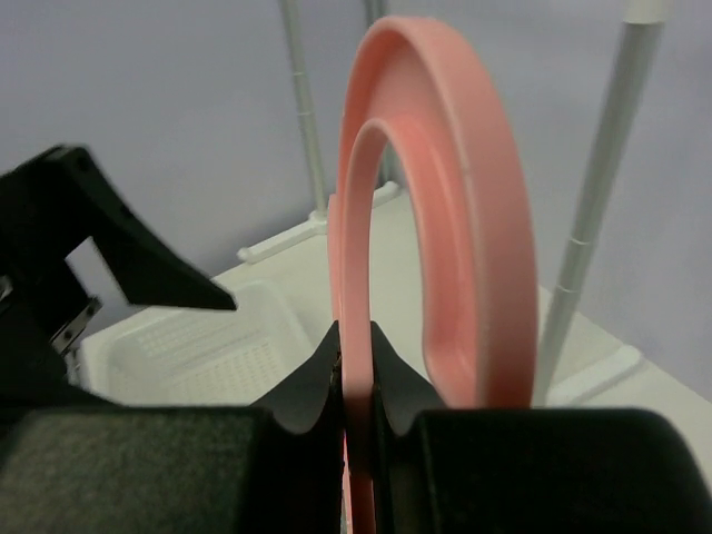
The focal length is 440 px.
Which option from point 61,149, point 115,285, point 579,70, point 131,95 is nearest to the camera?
point 61,149

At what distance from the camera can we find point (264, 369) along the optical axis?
0.668 meters

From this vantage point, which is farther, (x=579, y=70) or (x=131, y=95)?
(x=131, y=95)

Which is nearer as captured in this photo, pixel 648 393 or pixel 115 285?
pixel 648 393

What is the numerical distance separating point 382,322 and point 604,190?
1.459 ft

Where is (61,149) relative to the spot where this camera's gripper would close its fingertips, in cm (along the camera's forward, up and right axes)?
(8.1, 8.5, -15.8)

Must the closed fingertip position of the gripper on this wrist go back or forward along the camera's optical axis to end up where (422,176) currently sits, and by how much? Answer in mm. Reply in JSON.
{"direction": "back", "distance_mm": 58}

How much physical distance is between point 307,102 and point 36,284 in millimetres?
581

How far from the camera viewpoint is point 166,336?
637mm

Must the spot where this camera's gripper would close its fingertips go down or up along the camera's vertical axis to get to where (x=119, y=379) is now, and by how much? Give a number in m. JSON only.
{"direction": "down", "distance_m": 0.127}

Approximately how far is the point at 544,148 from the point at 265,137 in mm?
467

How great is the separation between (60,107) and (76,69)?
5.6 cm

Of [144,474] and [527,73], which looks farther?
[527,73]

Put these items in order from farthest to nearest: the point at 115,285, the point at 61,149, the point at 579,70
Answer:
the point at 115,285
the point at 579,70
the point at 61,149

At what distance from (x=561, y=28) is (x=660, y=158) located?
0.188 meters

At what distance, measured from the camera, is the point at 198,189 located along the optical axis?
0.767m

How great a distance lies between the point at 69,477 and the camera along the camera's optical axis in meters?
0.030

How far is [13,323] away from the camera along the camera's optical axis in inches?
8.08

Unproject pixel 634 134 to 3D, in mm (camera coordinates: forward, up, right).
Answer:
(486, 156, 309)

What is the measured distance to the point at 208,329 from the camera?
662mm

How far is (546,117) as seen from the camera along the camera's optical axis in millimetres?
575

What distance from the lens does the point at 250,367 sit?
2.213 ft

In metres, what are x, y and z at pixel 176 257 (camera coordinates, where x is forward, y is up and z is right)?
(0.252, 0.008, -0.107)

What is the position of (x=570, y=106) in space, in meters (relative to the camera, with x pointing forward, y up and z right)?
(0.539, 0.207, 0.262)

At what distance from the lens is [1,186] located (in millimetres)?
201

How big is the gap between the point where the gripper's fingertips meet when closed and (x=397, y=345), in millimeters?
544

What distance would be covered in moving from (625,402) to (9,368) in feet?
2.132
